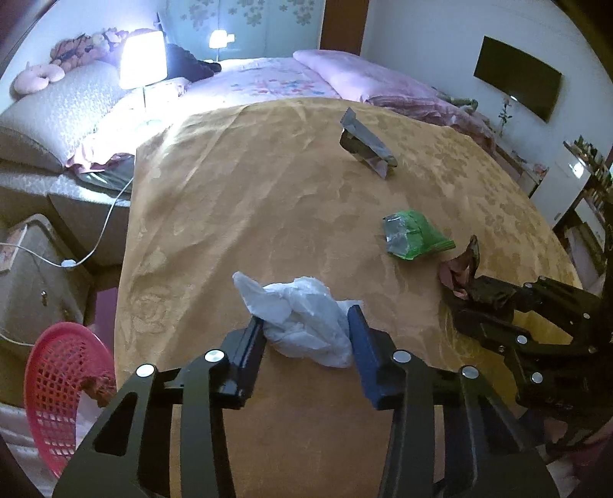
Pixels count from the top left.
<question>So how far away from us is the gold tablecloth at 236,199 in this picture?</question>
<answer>The depth is 0.180 meters.</answer>
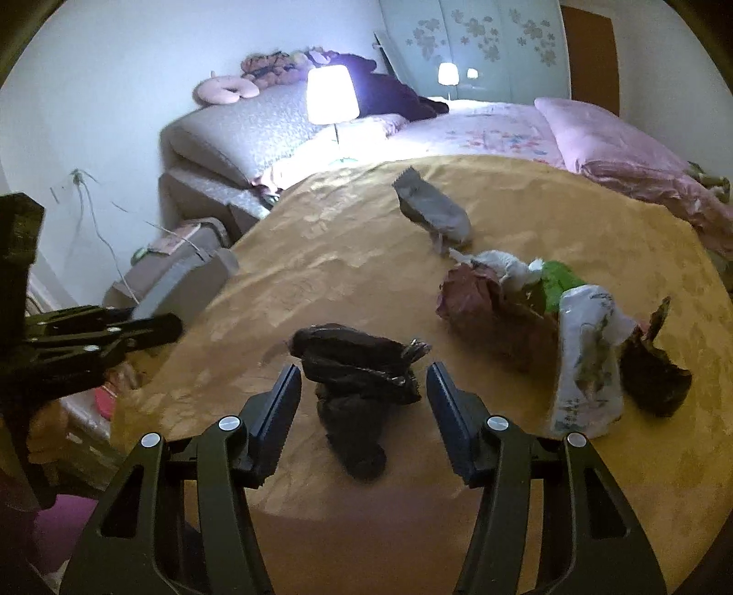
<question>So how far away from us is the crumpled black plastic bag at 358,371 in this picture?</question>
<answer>The depth is 0.127 meters.</answer>
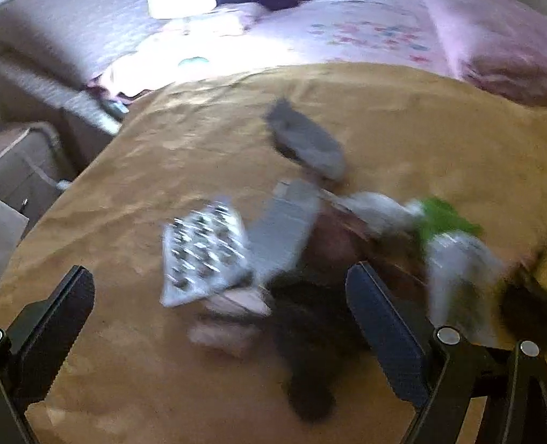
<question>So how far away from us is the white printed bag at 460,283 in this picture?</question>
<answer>The depth is 0.141 meters.</answer>
